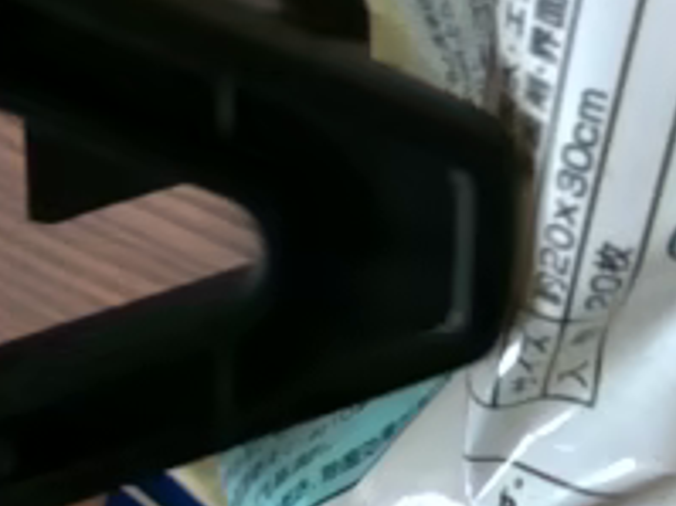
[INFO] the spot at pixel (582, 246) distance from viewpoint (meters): 0.09
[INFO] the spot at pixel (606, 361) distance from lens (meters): 0.09
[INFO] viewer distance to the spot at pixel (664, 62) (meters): 0.09
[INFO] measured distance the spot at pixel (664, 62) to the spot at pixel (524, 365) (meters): 0.03
